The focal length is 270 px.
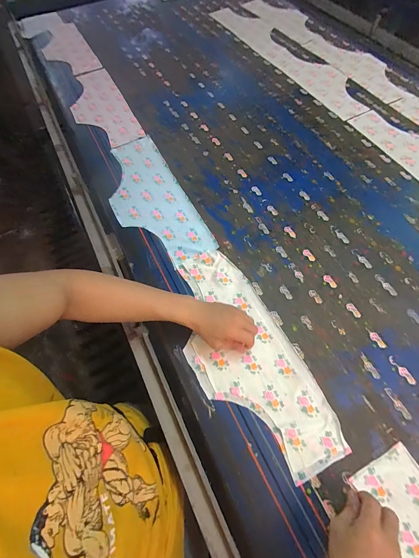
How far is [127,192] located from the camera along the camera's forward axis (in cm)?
74.0

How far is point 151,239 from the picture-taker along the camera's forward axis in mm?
672

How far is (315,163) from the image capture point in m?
0.764

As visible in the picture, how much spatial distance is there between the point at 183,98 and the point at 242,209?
1.777 ft

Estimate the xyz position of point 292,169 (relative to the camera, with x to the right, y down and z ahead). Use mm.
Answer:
(238, -317, 754)

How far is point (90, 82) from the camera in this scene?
1.021 metres

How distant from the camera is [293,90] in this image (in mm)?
949

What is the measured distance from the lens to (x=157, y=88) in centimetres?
98.3

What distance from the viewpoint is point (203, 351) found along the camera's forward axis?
53.8 centimetres

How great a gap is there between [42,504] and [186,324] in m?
0.287

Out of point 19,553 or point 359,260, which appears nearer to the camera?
point 19,553

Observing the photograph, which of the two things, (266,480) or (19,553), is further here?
(266,480)

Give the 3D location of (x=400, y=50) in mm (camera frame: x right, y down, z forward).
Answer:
(832, -1002, 1126)

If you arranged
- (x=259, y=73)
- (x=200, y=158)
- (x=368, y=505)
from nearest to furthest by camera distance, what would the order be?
(x=368, y=505) → (x=200, y=158) → (x=259, y=73)

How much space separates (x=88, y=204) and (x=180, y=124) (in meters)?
0.413

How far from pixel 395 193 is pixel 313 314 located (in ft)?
1.420

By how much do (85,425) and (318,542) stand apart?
390 millimetres

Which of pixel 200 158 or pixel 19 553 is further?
pixel 200 158

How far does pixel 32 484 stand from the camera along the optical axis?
221 mm

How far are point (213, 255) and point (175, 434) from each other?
1.206 feet

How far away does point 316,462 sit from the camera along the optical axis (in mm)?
451

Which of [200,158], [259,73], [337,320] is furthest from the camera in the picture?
[259,73]

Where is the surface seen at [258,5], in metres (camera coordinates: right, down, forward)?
(0.266, -1.496, 1.414)
